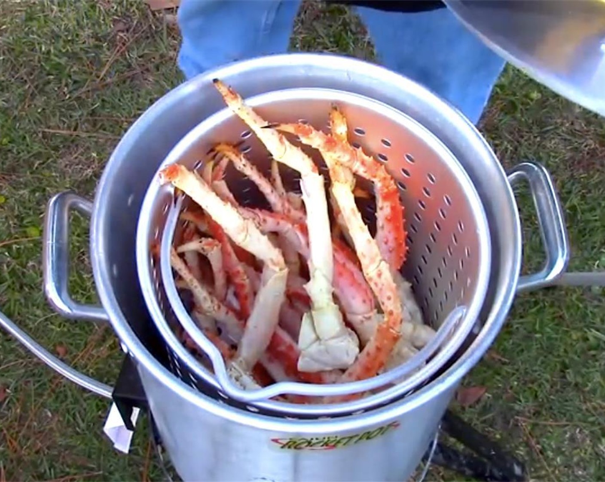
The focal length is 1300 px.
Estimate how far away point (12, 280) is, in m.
1.40
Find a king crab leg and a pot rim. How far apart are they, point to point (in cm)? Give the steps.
King crab leg: pixel (325, 311), depth ≈ 101.4 cm
Pot rim: pixel (265, 419), depth ≈ 88.3 cm
Difference across the image ≈ 7.9 cm
Depth difference = 101.4 - 88.3 = 13.1 cm
Total distance = √(difference across the image² + depth difference²) = √(7.9² + 13.1²) = 15.3 cm
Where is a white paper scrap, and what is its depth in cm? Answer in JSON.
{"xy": [120, 428], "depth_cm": 131.2}
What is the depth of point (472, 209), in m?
0.99
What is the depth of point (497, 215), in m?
1.00
